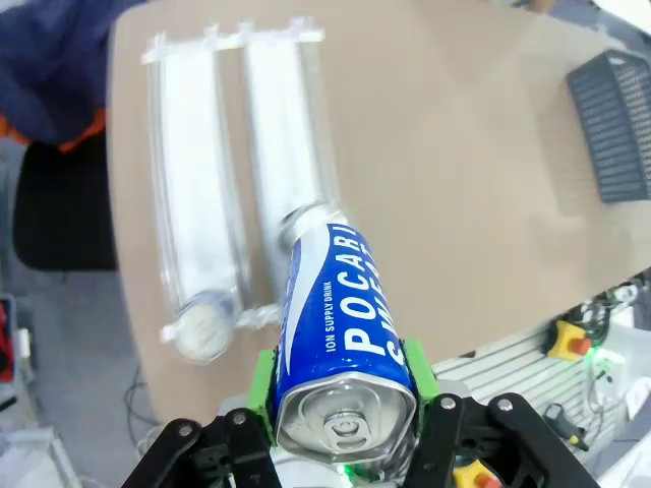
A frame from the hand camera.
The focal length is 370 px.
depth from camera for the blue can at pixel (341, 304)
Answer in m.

0.135 m.

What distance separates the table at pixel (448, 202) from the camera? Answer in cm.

50.5 cm.

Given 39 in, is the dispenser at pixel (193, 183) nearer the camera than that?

Yep.

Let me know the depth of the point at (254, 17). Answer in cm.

45.2 cm.

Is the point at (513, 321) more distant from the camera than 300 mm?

Yep.

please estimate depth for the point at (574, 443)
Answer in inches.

27.2 in.

